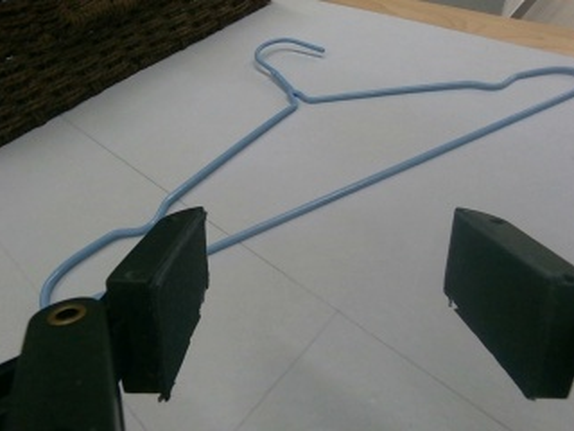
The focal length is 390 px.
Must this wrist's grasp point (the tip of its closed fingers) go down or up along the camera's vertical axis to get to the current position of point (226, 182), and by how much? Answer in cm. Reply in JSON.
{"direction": "up", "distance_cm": 2.8}

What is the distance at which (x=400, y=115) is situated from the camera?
284 millimetres

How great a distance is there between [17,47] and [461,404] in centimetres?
36.1

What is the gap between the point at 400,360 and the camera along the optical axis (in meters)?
0.169

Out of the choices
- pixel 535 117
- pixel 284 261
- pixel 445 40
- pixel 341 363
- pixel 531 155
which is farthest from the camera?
pixel 445 40

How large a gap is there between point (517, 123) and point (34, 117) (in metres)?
0.366

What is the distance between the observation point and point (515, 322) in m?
0.076

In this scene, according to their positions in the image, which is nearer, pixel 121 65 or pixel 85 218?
pixel 85 218

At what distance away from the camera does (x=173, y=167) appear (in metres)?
0.271

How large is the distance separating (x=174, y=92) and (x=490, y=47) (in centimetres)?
27.7

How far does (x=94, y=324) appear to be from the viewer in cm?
6.3

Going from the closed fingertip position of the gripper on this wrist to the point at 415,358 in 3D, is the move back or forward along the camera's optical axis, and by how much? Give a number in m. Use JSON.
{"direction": "forward", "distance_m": 0.056}

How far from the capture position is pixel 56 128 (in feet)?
1.042

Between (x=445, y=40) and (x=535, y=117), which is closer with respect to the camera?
(x=535, y=117)

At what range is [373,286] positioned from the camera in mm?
194

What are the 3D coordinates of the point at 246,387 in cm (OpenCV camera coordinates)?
(-1.7, 7.4, 16.9)

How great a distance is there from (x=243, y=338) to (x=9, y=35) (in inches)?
10.86

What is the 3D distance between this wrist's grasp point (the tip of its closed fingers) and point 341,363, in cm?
8.4

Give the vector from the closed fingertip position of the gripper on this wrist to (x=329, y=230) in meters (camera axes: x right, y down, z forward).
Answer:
(0.014, 0.002, 0.108)

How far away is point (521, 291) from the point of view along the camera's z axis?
2.91 inches

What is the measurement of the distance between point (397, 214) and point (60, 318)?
0.188 m

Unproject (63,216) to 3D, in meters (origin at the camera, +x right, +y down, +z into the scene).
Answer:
(-0.143, 0.001, 0.250)

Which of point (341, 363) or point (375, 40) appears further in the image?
point (375, 40)

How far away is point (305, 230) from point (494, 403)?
4.70 inches

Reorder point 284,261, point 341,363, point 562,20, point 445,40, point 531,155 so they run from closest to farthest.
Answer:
point 341,363
point 284,261
point 531,155
point 445,40
point 562,20

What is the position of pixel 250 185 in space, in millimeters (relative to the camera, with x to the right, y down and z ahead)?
(-24, -19, 252)

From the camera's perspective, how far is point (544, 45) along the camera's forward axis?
366 mm
